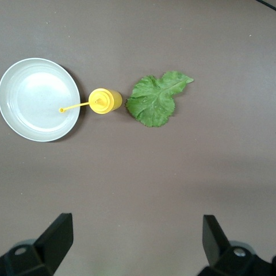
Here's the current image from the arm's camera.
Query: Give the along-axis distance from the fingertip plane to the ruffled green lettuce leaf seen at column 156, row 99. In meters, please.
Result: Roughly 0.390m ahead of the tips.
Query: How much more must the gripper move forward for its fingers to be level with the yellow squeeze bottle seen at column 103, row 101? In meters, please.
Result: 0.257m along the approach axis.
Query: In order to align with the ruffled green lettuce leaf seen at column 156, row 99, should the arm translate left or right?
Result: Looks like right.
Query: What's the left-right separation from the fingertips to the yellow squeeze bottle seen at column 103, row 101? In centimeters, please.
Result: Looks like 7.9cm left.
